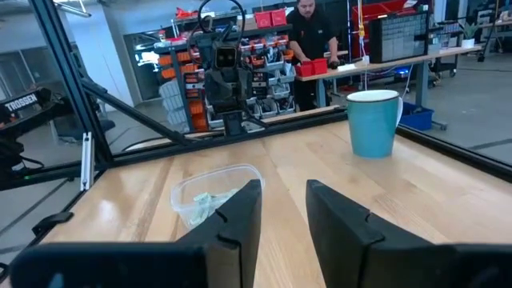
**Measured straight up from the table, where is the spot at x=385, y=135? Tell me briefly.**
It's 0.044m up.

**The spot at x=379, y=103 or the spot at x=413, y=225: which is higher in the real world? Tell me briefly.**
It's the spot at x=379, y=103.

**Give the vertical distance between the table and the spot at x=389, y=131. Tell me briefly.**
Its height is 0.051m.

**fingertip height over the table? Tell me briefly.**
The drop is 0.188m.

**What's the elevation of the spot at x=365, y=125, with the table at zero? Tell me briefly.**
Its height is 0.067m.

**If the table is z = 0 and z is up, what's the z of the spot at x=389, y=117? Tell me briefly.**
It's 0.080m up.

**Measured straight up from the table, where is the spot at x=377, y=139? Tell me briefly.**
It's 0.038m up.

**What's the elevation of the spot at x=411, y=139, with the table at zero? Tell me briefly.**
Its height is 0.000m.

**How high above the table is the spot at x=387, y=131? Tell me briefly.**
Its height is 0.052m.

